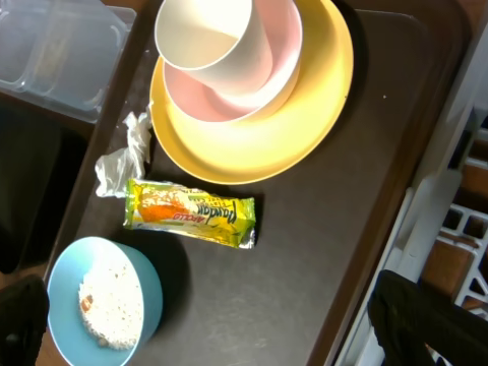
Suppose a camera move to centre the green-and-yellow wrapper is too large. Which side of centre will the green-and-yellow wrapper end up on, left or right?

right

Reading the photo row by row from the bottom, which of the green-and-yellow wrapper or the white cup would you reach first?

the green-and-yellow wrapper

